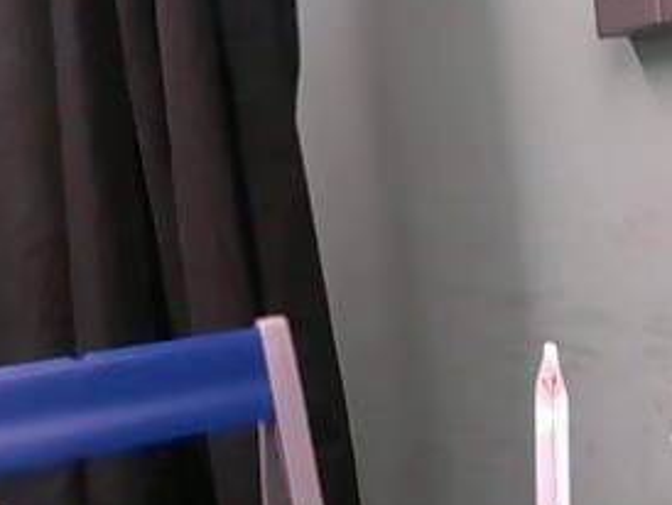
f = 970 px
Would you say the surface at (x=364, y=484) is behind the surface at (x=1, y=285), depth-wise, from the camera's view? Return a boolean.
True
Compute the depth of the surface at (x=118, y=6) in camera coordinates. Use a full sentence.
Relative to the camera, the surface at (x=118, y=6) sits at a depth of 3.7 feet.
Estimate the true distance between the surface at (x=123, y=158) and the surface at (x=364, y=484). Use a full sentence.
Measured point to point, the surface at (x=123, y=158) and the surface at (x=364, y=484) are 2.3 feet apart.
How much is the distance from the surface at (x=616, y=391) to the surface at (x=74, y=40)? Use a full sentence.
Measured point to point, the surface at (x=616, y=391) and the surface at (x=74, y=40) are 2.4 feet apart.
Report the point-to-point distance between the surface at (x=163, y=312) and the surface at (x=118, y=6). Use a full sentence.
The segment joining the surface at (x=163, y=312) and the surface at (x=118, y=6) has a length of 1.2 feet.
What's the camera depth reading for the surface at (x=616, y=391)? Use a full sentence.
The distance between the lens and the surface at (x=616, y=391) is 3.3 feet.
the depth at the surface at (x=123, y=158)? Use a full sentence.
The surface at (x=123, y=158) sits 4.0 feet from the camera.
